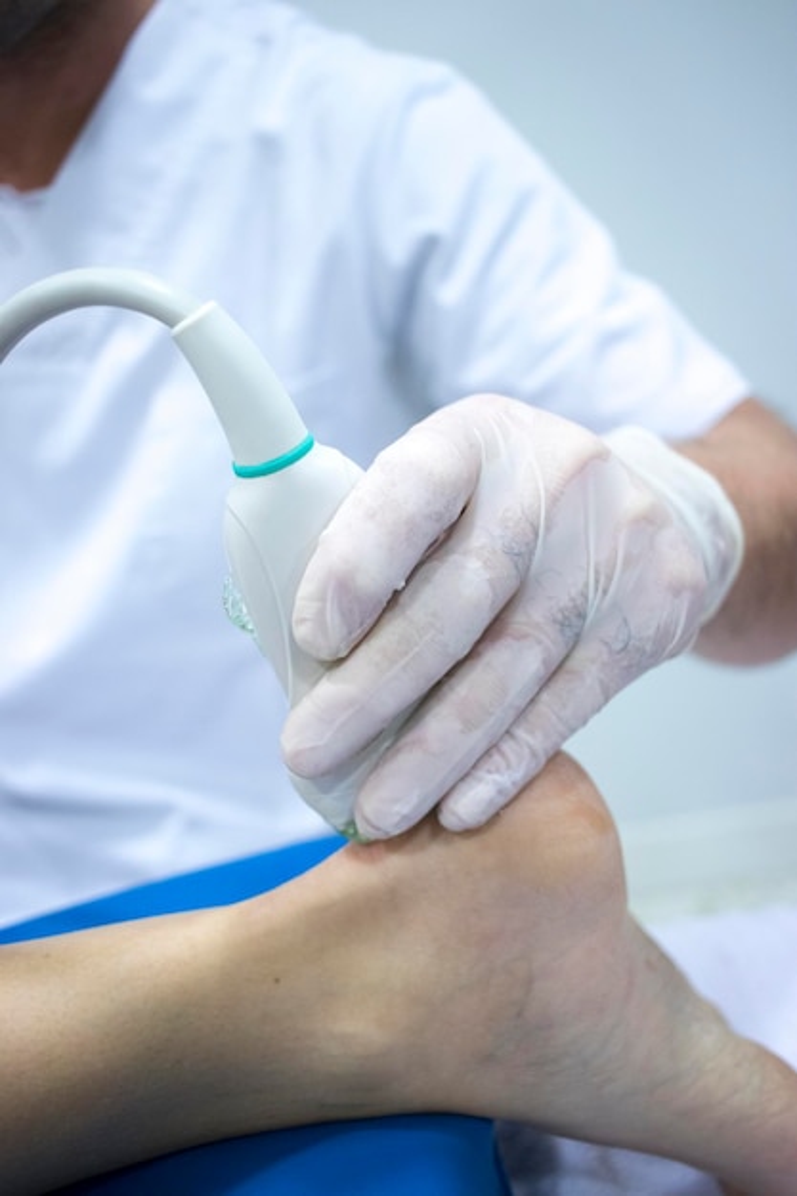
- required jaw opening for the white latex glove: 10.2 cm.
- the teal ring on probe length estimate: 2.3 cm.
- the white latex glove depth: 53.6 cm.
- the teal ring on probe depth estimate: 48.7 cm.
